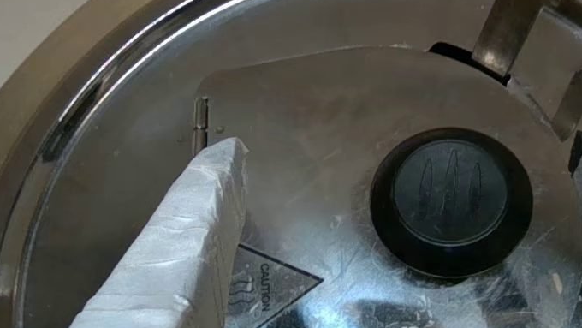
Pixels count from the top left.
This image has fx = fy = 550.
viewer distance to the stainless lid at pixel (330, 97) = 17.3 cm.
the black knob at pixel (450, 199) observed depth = 14.3 cm.
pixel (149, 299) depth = 8.0 cm.
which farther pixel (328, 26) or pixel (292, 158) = Pixel (328, 26).
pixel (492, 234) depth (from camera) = 13.8 cm.
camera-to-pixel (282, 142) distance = 16.8 cm.
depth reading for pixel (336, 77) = 17.8 cm.
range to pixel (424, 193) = 14.6 cm.
